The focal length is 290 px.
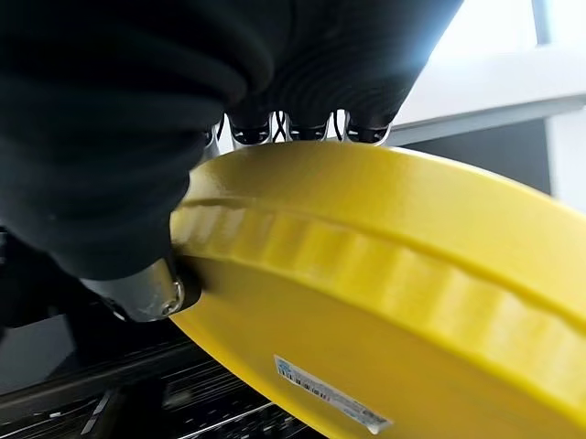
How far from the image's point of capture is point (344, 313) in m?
0.07

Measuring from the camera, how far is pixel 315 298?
0.230 feet

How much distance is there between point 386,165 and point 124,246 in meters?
0.07

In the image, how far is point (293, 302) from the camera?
80 mm

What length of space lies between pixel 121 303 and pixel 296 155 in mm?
70

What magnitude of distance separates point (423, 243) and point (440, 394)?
48 millimetres

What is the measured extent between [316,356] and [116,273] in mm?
78

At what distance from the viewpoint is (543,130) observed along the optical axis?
29.2cm

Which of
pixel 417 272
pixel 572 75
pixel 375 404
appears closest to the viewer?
pixel 417 272

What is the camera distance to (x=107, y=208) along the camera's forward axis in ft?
0.20

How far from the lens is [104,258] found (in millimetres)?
74

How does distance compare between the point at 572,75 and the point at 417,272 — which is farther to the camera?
the point at 572,75

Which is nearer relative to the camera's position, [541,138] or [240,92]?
[240,92]

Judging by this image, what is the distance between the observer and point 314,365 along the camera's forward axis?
12.3 cm

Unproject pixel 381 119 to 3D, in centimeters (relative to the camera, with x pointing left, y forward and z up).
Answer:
(-3.7, 10.5, 4.2)

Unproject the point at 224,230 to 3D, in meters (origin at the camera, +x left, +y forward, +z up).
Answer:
(0.016, 0.082, 0.001)

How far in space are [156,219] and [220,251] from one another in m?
0.02

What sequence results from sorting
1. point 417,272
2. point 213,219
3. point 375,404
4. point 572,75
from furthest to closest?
point 572,75, point 375,404, point 213,219, point 417,272

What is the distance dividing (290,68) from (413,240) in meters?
0.05

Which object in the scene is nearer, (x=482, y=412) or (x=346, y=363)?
(x=482, y=412)

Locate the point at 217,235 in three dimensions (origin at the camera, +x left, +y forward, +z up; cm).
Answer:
(1.8, 8.4, 0.0)

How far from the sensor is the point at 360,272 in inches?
2.46

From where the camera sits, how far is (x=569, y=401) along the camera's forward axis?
0.168ft
